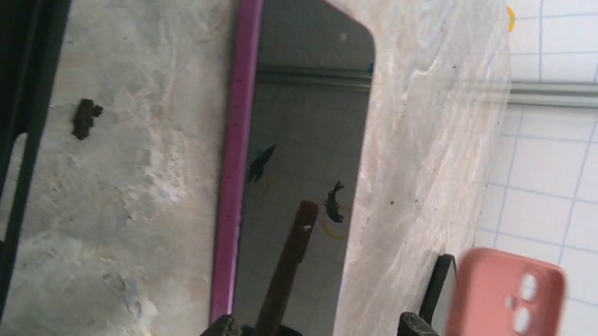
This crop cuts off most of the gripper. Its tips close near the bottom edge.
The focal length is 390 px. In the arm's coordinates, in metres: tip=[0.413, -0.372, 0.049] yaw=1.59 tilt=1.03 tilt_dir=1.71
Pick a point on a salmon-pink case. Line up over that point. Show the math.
Salmon-pink case: pixel (509, 296)
Spot straight below the gripper: (218, 293)
Offset right in the image ≈ 0.119 m
Offset up in the image ≈ -0.047 m
Image right, in the arm's axes = (cos(yaw), sin(yaw)) = (cos(1.59), sin(1.59)) = (-0.019, 1.000)
Image up, in the arm's axes = (-sin(yaw), cos(yaw)) = (-1.000, -0.019)
Move = offset right × image right + offset up × image up = 0.119 × (-0.019, 1.000) + (-0.047) × (-1.000, -0.019) = (0.045, 0.120) m
New position = tip + move = (0.413, -0.372) + (0.045, 0.120) = (0.458, -0.252) m
Distance to move = √(0.045² + 0.120²) = 0.128 m
Lined up before the move (within 0.02 m)? 0.128 ≥ 0.02, so no
